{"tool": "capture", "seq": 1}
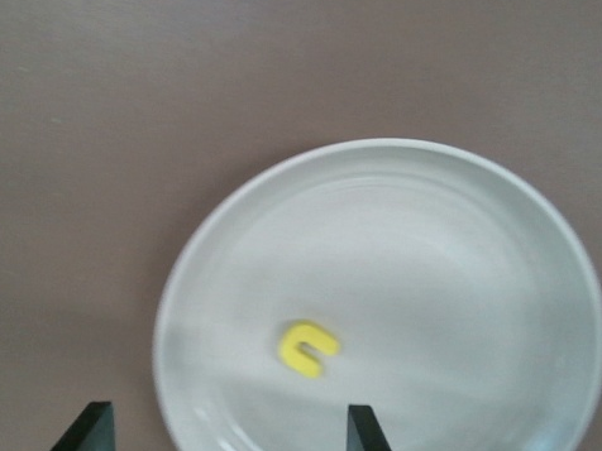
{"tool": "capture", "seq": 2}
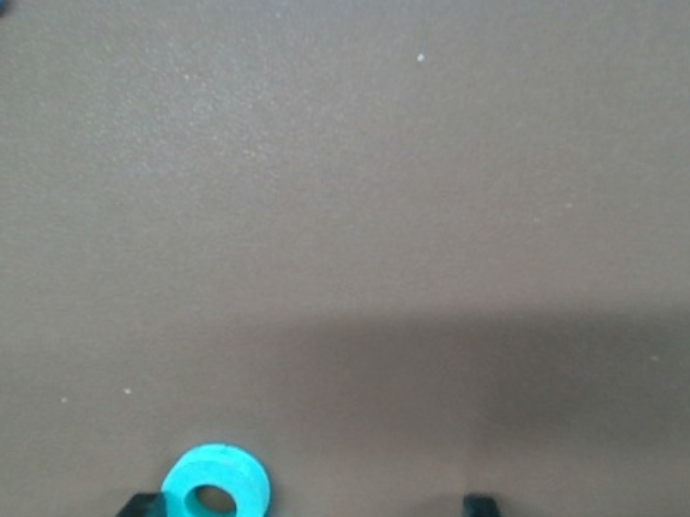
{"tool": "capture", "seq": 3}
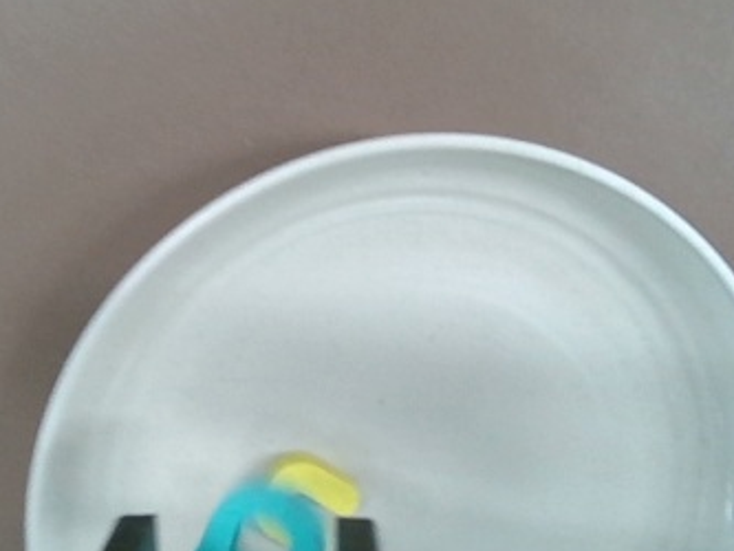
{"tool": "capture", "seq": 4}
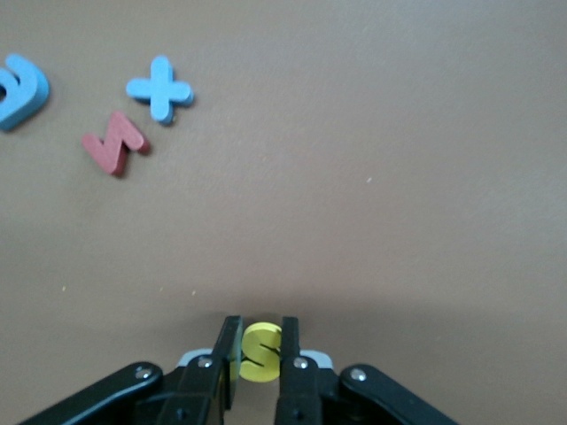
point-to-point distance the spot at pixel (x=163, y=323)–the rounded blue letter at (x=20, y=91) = 130 millimetres
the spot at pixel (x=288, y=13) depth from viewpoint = 173 millimetres
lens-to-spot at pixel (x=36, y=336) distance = 165 millimetres
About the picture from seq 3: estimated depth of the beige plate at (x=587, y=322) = 234 millimetres
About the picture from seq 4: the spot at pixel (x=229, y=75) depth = 171 millimetres
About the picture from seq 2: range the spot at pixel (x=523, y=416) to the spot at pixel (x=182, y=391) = 79 millimetres
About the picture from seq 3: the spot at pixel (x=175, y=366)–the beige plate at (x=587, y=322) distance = 110 millimetres
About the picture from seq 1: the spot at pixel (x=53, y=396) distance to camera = 239 millimetres
